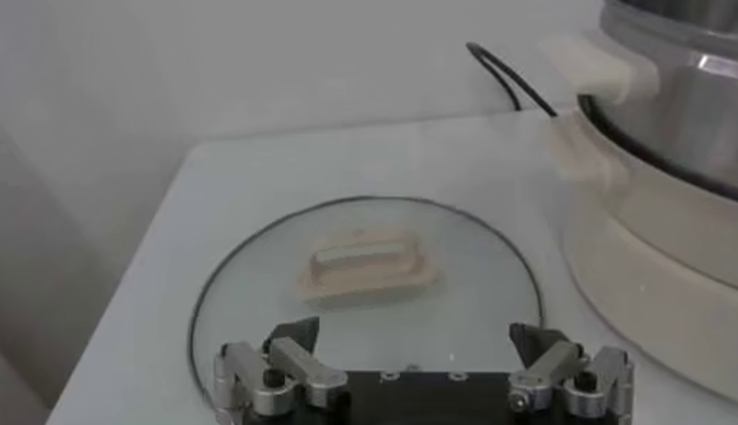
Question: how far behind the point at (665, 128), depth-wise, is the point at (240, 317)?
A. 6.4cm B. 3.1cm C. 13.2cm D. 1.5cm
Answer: C

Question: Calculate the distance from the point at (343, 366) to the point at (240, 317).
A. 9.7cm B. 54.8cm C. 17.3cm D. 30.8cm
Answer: A

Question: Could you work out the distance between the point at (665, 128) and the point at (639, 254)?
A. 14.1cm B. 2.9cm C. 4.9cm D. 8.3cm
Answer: D

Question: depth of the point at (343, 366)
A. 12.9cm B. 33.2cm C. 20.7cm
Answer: B

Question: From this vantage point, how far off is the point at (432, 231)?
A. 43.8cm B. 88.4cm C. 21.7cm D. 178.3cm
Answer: A

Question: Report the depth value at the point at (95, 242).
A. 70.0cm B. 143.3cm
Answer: A

